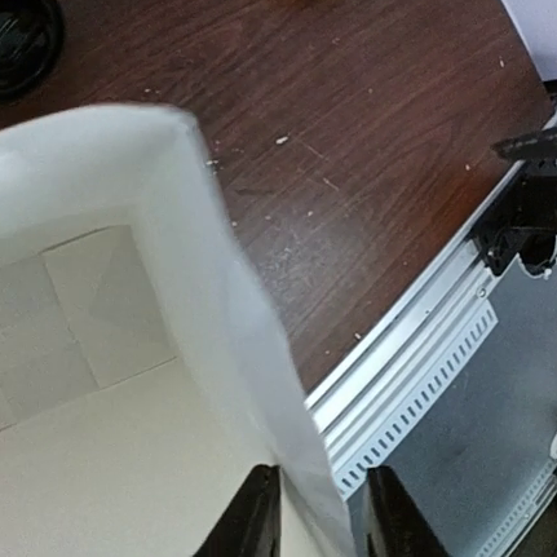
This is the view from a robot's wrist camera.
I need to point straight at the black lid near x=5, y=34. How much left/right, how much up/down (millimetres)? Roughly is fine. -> Shift it 222 millimetres left and 139 millimetres up.
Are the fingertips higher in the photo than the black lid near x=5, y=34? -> No.
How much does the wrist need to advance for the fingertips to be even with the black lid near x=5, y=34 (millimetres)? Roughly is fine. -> That'd be 202 millimetres.
